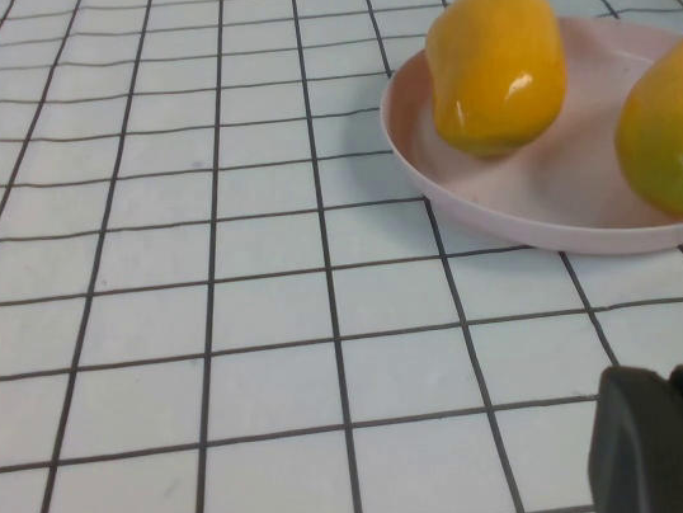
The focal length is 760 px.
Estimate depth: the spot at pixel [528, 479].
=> approximately 9.4 in
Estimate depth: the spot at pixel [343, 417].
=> approximately 10.3 in
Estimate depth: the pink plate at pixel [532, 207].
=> approximately 13.3 in
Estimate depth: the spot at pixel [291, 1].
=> approximately 20.4 in
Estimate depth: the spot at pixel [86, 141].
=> approximately 16.0 in
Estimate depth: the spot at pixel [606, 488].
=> approximately 4.1 in
